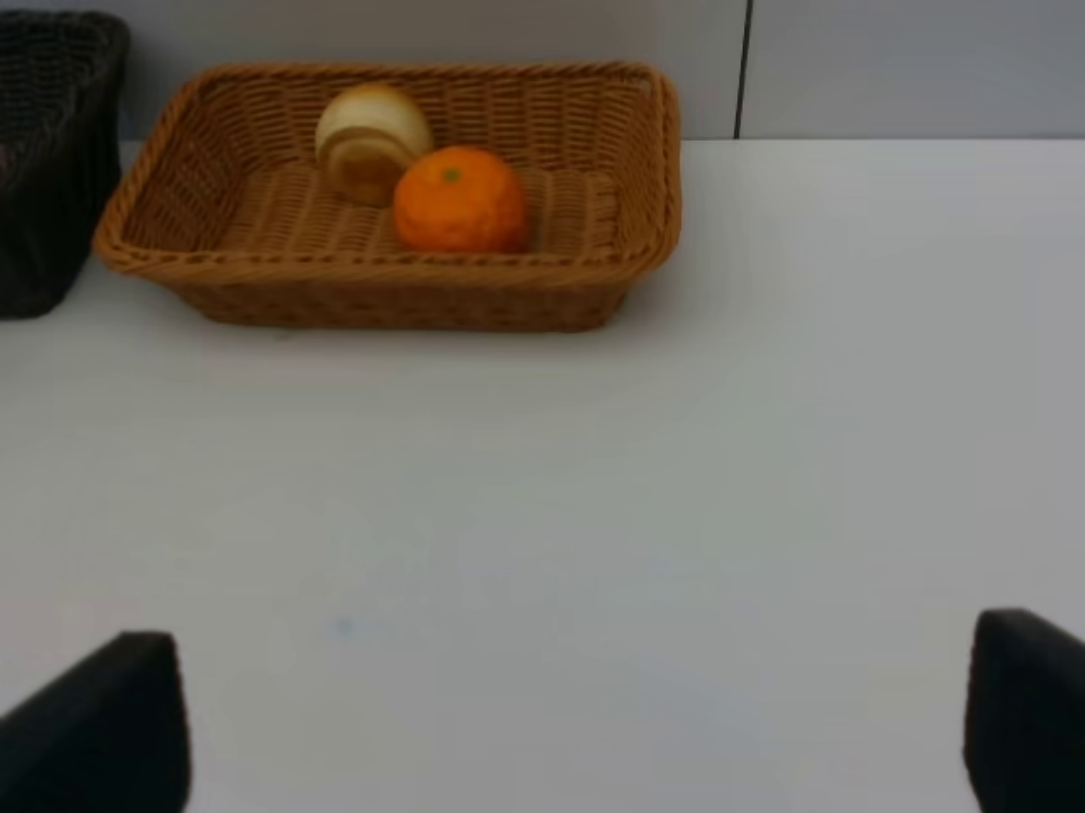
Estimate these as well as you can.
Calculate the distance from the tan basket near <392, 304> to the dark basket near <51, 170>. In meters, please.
The distance is about 0.187 m.

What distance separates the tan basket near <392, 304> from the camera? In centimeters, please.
About 52.1 cm.

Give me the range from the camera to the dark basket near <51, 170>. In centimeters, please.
I'd say 52.7 cm.

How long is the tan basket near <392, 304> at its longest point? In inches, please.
11.5 in end to end.

